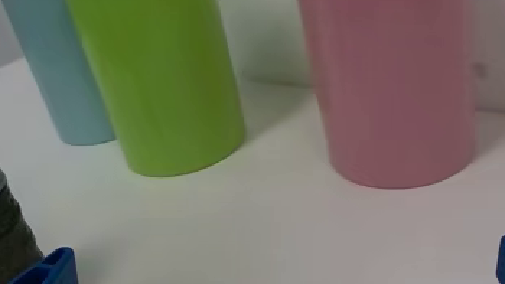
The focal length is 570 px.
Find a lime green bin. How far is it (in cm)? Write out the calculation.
Location: (156, 46)
Endpoints: (96, 78), (227, 49)
Span in pixels = √((227 − 96)² + (78 − 49)²) = 134 px
True span ≈ 14.4 cm
Depth = focal length × true span ÷ span in pixels = 570 × 14.4 ÷ 134 = 61.3 cm
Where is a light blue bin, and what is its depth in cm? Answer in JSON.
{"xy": [33, 5], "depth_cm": 66.2}
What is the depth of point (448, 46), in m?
0.486
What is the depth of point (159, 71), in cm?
58.2
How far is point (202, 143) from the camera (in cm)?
62.6
